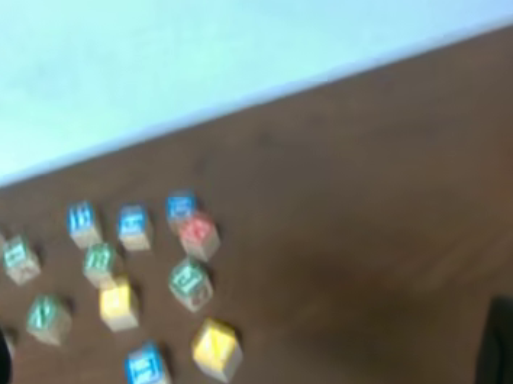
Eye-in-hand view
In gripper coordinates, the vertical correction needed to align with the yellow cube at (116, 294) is 23cm down.
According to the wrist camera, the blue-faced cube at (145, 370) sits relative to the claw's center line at 25cm down.
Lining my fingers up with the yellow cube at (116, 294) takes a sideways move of 12cm to the left.
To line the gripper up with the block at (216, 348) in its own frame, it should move 1cm to the left and 23cm down.
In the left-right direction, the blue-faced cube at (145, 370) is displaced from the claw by 7cm to the left.
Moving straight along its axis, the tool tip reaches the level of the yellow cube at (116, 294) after 30cm.
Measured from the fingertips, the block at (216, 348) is 33cm away.
